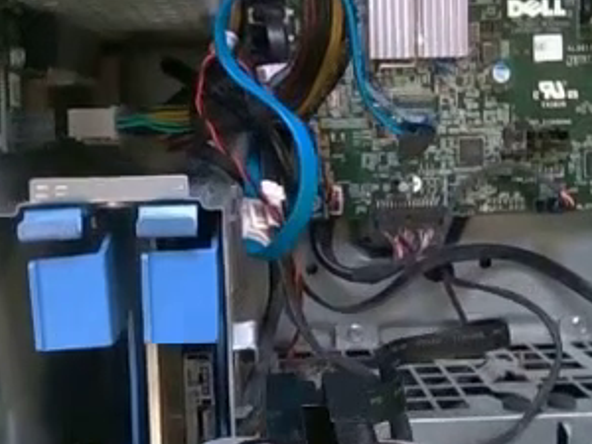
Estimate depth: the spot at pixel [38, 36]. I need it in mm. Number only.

233

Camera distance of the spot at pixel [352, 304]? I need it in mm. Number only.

372

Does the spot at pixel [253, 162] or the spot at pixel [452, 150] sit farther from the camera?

spot at pixel [452, 150]

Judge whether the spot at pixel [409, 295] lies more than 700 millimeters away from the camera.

No

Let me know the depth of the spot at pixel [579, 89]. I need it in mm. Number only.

354

